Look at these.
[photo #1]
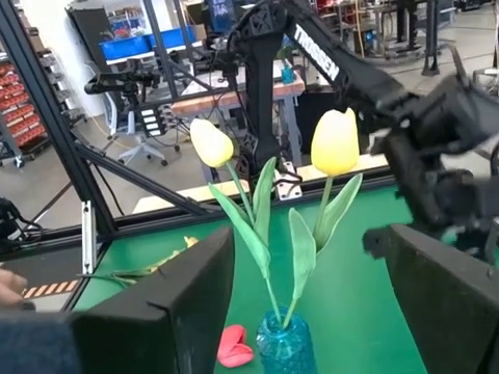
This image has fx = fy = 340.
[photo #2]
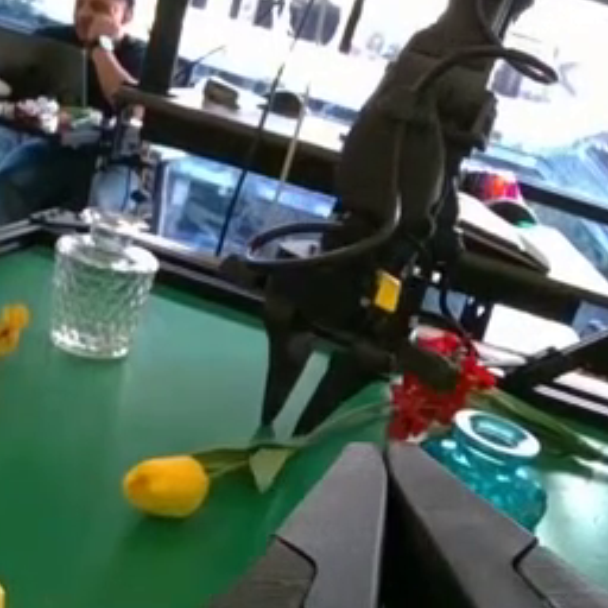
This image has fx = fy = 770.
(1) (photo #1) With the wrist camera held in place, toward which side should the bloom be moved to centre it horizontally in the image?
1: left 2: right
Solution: 1: left
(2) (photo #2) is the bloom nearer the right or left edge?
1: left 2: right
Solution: 1: left
